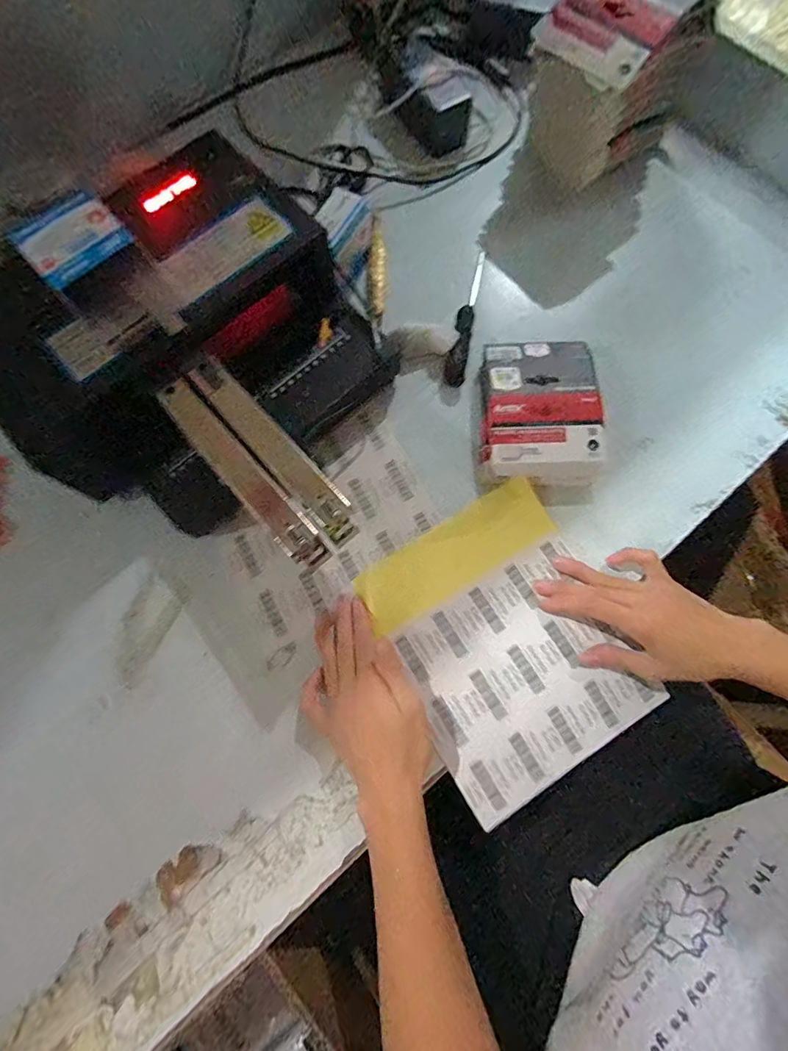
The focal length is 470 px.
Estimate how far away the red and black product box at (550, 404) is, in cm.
44.8
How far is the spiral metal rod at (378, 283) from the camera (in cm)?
51.3
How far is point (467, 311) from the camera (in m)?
0.48
